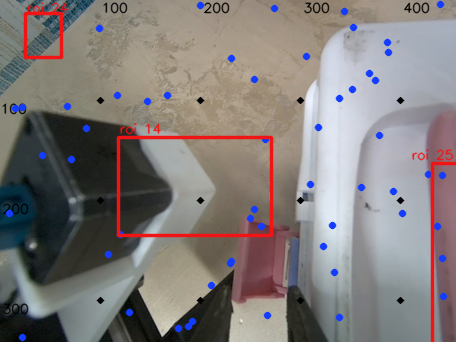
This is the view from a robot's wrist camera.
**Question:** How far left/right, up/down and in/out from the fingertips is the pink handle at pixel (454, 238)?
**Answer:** 0.060 m to the right / 0.042 m up / 0.011 m back

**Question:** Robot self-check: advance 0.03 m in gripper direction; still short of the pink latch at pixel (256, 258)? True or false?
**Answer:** true

